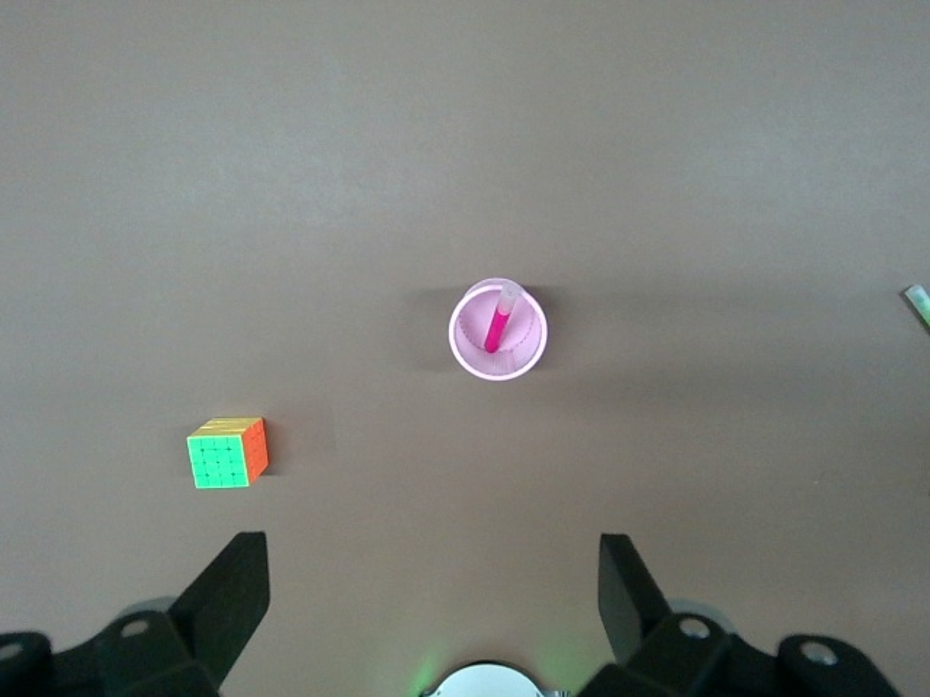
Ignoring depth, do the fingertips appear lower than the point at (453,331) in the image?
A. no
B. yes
B
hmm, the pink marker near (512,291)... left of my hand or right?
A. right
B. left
A
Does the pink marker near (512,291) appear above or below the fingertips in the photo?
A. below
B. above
B
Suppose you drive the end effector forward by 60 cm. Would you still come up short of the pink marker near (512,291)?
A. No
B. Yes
A
